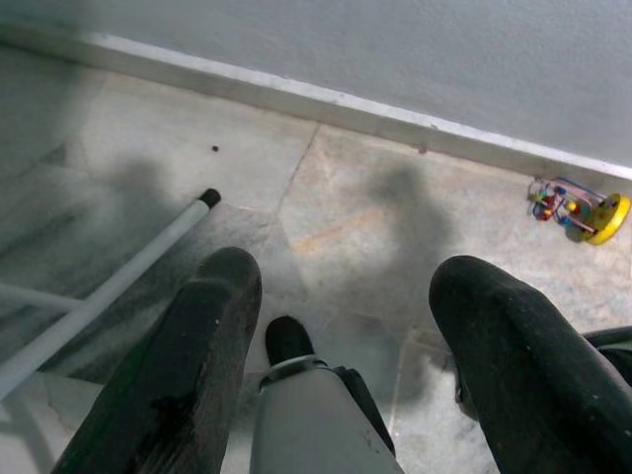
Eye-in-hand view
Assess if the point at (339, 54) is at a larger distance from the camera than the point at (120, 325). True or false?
False
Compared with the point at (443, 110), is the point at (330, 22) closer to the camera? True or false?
True
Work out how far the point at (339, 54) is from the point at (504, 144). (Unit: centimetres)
29.6 centimetres
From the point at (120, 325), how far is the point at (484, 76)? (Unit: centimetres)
64.1 centimetres
